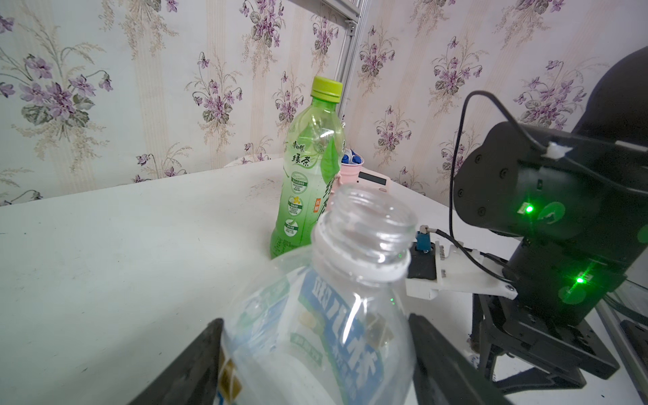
[request] Find how much deeper the point at (275, 28) is than the point at (113, 286) in this image. No need to be exact.
[reply] 297 mm
[request] How far away from the viewer does the point at (243, 131) sit? No need to be exact.
[reply] 558 mm
[request] The point at (576, 53) is less than 880 mm from camera, true? (Y/N)
[reply] Y
[request] Need depth of the point at (437, 90) from the camera. No need to be exact.
[reply] 643 mm
[request] If I'm looking through this camera, how far away is the point at (270, 82)? No need to be exact.
[reply] 570 mm
